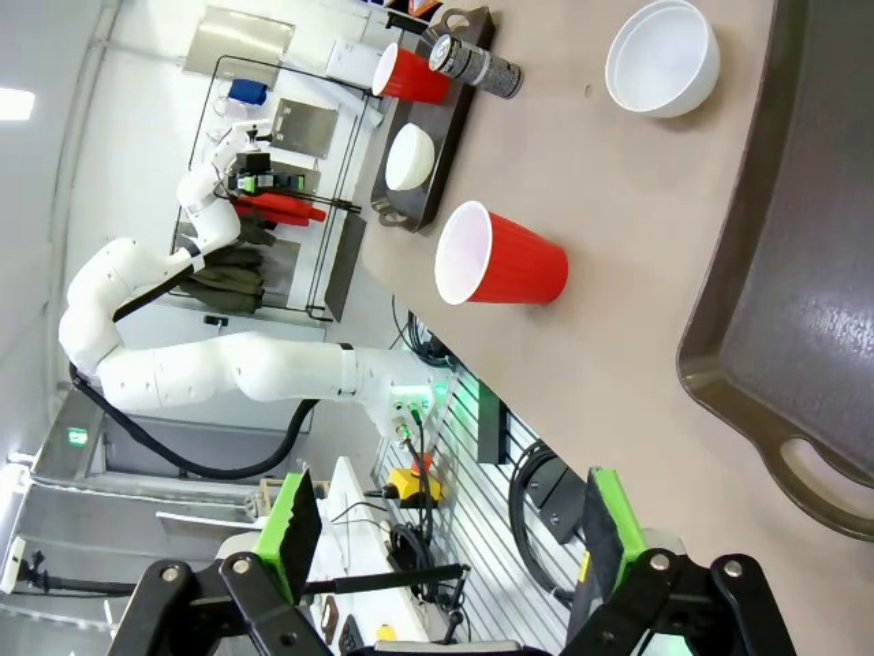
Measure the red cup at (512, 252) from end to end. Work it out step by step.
Actual span ≈ 12.9 cm
Endpoints: (437, 252), (564, 252)
Span in pixels = 564 − 437 = 127 px
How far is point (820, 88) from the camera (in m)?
0.242
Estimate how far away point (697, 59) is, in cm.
34.3
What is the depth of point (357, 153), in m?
3.600
